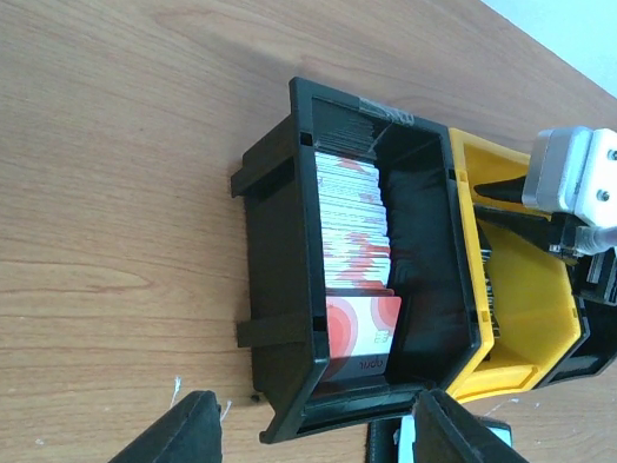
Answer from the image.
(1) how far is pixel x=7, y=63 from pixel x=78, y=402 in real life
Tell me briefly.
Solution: Roughly 0.170 m in a straight line.
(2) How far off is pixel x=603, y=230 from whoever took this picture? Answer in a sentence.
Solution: It's 0.218 m away.
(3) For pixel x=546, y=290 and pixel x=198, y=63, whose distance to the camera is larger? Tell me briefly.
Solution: Pixel x=546, y=290.
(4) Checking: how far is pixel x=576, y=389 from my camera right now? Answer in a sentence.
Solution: I'd estimate 0.459 m.
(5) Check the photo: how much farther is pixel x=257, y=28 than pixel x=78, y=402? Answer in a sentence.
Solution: It's 0.123 m deeper.
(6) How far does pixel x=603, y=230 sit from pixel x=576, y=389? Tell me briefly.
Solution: Close to 0.318 m.
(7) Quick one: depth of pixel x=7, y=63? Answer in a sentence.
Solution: That's 0.231 m.
